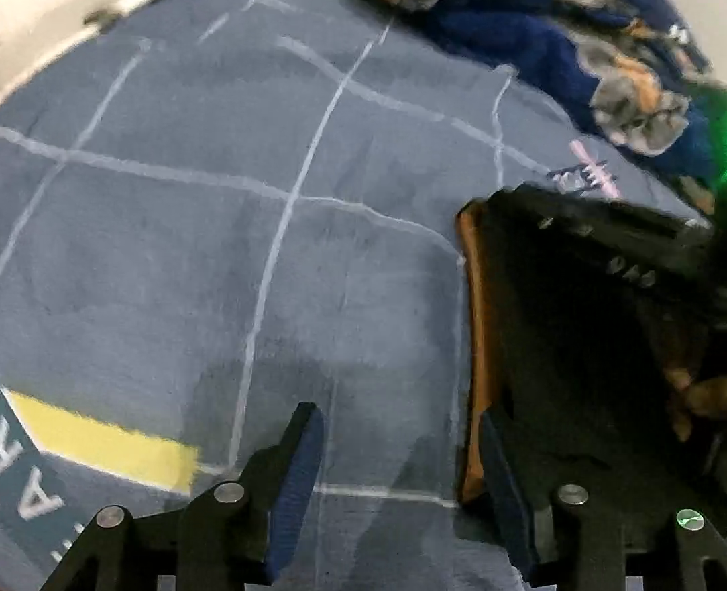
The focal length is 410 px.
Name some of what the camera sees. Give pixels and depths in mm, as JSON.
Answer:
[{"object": "blue-grey grid-printed bedspread", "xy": [196, 270], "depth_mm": 155}, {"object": "black fabric pants", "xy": [571, 363], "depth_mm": 161}, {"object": "dark blue dog-print fleece blanket", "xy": [530, 21], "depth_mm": 308}]

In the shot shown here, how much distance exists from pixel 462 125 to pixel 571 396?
0.213 meters

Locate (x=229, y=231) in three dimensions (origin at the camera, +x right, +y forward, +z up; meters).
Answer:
(-0.057, 0.168, 0.027)

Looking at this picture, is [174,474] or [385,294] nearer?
[174,474]

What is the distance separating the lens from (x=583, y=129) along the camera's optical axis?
1.230ft

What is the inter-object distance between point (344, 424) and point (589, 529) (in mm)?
96

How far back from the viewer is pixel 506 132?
303 millimetres

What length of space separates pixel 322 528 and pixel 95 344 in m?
0.103

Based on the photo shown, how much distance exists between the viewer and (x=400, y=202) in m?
0.211

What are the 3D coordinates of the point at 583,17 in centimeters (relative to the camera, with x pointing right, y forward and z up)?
(21.4, 30.1, 28.4)

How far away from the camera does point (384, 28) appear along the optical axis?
0.338m

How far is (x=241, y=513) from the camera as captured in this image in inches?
2.74

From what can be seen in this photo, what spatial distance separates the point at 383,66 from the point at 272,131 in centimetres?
13.0

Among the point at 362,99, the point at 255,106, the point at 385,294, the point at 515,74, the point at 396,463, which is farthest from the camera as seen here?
the point at 515,74

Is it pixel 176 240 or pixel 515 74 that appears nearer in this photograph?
pixel 176 240

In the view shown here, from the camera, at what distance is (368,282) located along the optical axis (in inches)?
6.91

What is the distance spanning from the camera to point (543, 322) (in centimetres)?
17.1

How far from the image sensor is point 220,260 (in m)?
0.161
